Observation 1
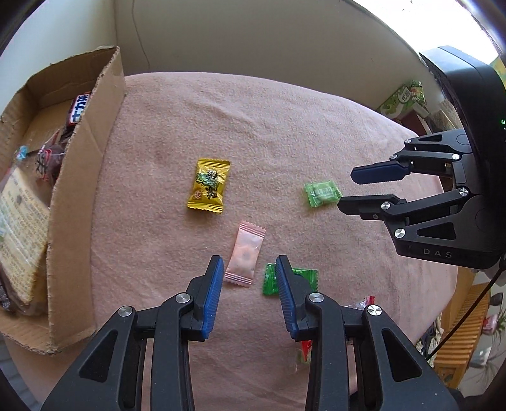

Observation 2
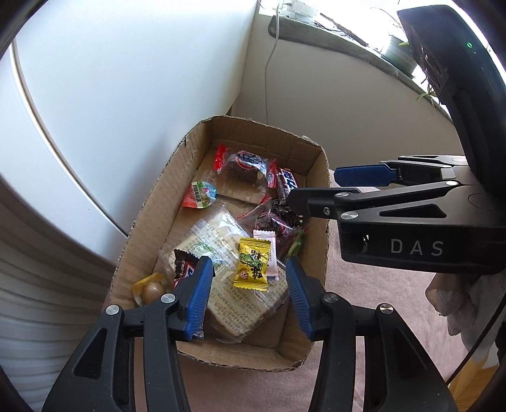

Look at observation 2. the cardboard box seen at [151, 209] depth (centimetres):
17
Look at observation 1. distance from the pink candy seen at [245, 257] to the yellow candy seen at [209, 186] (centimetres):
6
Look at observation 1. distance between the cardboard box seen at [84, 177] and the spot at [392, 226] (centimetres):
22
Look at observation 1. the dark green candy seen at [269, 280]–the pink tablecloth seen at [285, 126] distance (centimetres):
16
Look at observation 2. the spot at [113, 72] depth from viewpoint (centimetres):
10
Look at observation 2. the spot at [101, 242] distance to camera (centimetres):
15
